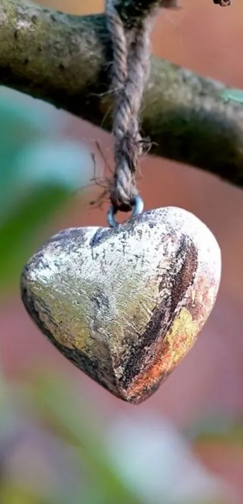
Looking at this photo, what's the depth of the heart-shaped ornament in centimetres? Tell me briefly. Answer: Approximately 30.8 centimeters.
Looking at this photo, what's the depth of the metal ring in centimetres? Tell me briefly. Answer: Approximately 32.9 centimeters.
Looking at this photo, what's the depth of the spot at pixel (14, 50) in centimetres? Tell me briefly. Answer: Approximately 31.7 centimeters.
Looking at this photo, what's the depth of the spot at pixel (57, 249) in centimetres? Tell me briefly. Answer: Approximately 32.0 centimeters.
Looking at this photo, what's the depth of the spot at pixel (65, 187) in centimetres? Tell me briefly. Answer: Approximately 43.5 centimeters.
Looking at this photo, what's the depth of the spot at pixel (201, 282) in centimetres? Tell me briefly. Answer: Approximately 31.4 centimeters.
How much distance lies between the heart-shaped ornament at (126, 297) and the metal ring at (135, 211), point to point in centimetres? Tell me briefly. Answer: approx 3.4 centimeters
How far would I have to move to get from the spot at pixel (201, 282) to the spot at pixel (65, 187) in a straight line in centimetres? Answer in a sentence. Answer: It's about 13.4 centimeters.
